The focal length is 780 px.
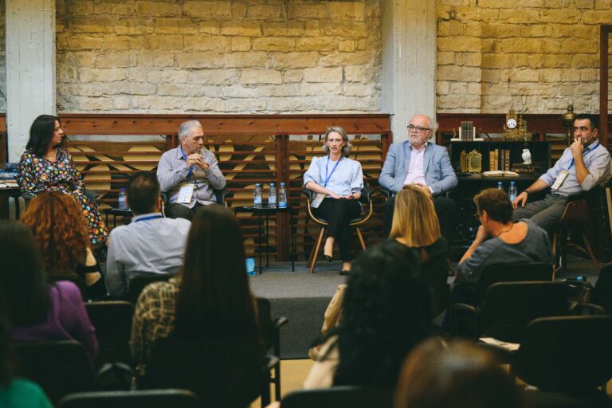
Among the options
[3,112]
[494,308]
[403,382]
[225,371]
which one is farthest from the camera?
[3,112]

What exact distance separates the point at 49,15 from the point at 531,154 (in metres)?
4.98

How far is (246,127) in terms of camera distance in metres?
7.89

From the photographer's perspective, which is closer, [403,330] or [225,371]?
[403,330]

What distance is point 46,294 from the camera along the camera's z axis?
103 inches

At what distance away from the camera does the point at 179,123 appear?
25.4 feet

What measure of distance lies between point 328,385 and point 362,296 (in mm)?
273

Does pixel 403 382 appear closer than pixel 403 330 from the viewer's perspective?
Yes

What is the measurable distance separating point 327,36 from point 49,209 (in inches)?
208

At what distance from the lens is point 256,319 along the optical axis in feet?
8.88

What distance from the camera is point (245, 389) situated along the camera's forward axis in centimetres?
267

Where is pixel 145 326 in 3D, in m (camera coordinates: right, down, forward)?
(-0.58, 0.44, 2.81)

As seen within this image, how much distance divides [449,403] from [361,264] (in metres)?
1.06

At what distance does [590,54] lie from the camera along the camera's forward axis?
347 inches

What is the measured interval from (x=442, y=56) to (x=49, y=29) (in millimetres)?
4024

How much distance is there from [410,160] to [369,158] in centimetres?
81

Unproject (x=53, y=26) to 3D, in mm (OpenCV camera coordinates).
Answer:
(-2423, -1703, 7504)

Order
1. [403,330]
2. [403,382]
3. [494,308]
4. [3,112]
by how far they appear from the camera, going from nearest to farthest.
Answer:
[403,382] → [403,330] → [494,308] → [3,112]

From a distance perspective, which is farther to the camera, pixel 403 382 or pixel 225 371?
pixel 225 371

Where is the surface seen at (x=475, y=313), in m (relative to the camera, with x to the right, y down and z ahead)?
(0.84, 0.54, 3.87)

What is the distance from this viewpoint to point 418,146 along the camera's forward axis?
7.23 metres

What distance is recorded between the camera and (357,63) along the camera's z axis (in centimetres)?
848

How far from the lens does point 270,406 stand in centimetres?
230
